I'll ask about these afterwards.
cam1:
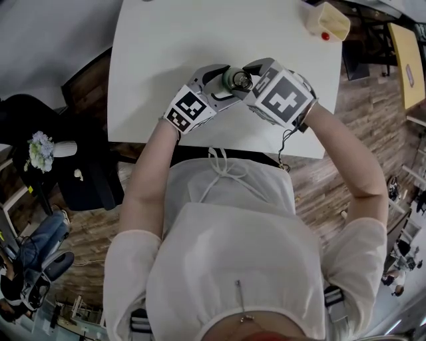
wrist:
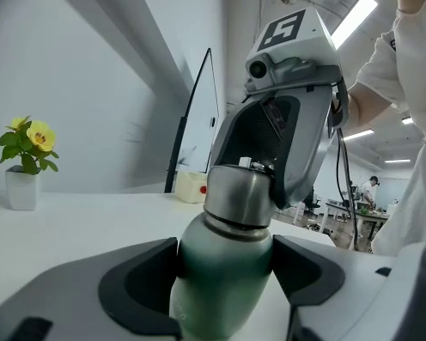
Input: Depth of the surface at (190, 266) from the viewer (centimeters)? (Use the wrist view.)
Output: 8.1
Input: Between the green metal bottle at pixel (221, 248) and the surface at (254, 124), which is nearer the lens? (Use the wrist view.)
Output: green metal bottle at pixel (221, 248)
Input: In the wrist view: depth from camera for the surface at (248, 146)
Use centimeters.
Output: 14.2
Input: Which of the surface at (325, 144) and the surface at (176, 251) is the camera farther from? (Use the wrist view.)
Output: surface at (176, 251)
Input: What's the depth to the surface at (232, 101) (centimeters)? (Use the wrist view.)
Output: 405.8
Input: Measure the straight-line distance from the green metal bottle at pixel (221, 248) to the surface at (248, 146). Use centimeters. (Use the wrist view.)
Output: 10.7
